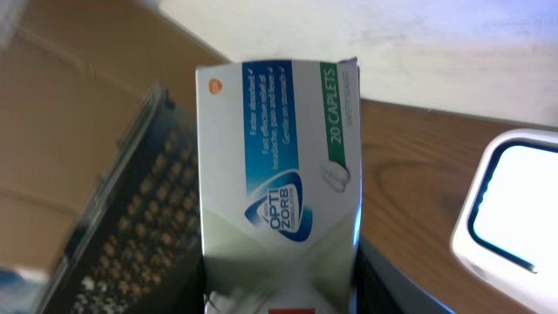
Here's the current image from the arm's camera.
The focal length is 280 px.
Query: Give me the depth of point (108, 262).
Options: 9.5 centimeters | 41.0 centimeters | 25.2 centimeters | 15.5 centimeters
Result: 41.0 centimeters
Query: I want the one farther from the camera, point (203, 51) or point (302, 26).
Options: point (302, 26) | point (203, 51)
Result: point (203, 51)
Query: Hey, which is nearer the camera, point (219, 17) or point (428, 17)?
Options: point (428, 17) | point (219, 17)
Result: point (428, 17)
Query: Who is nearer to the camera, point (489, 61) or point (370, 61)?
Options: point (489, 61) | point (370, 61)
Result: point (489, 61)
